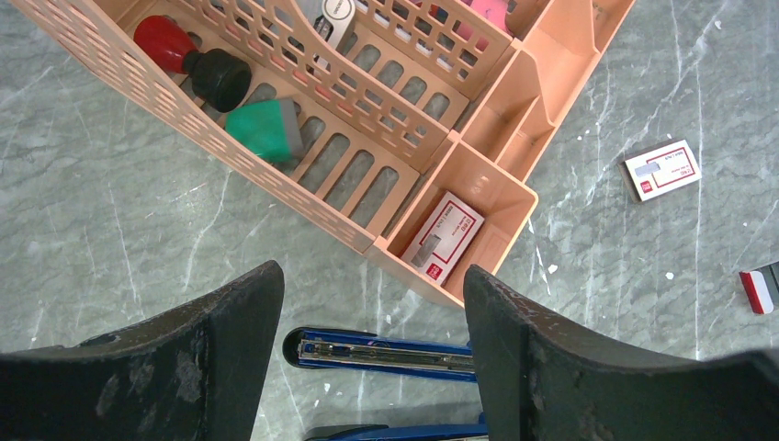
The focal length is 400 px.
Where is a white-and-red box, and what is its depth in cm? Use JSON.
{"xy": [450, 229], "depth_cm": 30.7}
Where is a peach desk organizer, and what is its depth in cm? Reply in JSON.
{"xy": [547, 50], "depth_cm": 33.4}
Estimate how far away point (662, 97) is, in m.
0.375
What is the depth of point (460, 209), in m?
0.310
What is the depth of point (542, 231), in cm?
33.7
